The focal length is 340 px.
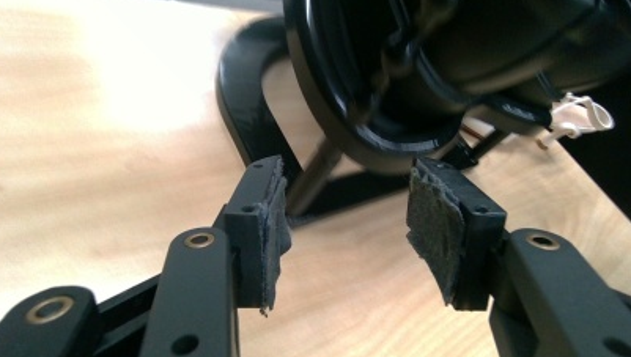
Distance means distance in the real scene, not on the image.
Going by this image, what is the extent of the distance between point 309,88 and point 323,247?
126 millimetres

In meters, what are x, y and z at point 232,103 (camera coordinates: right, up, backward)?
(-0.068, 0.062, -0.280)

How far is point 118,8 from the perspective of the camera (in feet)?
0.99

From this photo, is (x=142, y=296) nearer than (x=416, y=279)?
Yes

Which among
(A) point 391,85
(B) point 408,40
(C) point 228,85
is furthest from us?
(C) point 228,85

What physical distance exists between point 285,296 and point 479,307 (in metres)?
0.15

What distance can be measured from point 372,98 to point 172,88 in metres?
0.18

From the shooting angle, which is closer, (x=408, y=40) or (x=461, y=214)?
(x=461, y=214)

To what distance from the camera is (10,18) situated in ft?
0.82

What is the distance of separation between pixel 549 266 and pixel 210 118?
0.26m

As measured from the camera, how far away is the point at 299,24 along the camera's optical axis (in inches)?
6.40

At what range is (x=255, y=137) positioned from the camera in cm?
26.8

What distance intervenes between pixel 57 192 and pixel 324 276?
0.17 m

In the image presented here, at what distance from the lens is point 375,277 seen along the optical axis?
0.837 ft

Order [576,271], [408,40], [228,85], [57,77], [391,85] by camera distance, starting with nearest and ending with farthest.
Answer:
[576,271], [408,40], [391,85], [57,77], [228,85]

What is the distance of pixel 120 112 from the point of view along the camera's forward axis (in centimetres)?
24.3

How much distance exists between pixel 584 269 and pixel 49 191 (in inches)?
9.52

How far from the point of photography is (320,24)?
16.6 cm

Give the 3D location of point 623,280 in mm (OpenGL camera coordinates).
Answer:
(361, -120, -399)

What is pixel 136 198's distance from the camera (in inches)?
8.38

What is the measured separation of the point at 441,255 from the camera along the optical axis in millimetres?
90

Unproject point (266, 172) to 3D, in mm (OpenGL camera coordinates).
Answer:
(-14, 2, -98)

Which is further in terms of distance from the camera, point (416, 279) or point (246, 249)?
point (416, 279)
